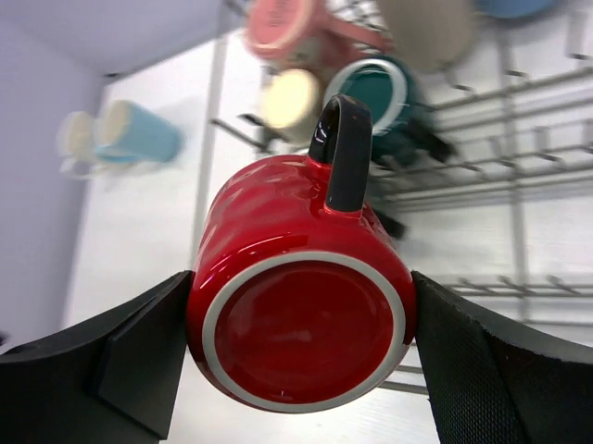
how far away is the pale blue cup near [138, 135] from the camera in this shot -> about 57.5 centimetres
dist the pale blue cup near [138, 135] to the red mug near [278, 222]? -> about 55.2 centimetres
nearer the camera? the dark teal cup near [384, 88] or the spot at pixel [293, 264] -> the spot at pixel [293, 264]
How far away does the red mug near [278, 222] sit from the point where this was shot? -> about 10.8 centimetres
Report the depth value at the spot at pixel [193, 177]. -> about 61.1 centimetres
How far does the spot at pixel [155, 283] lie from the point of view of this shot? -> about 61.3 centimetres
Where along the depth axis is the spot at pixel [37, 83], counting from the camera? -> about 75.3 centimetres
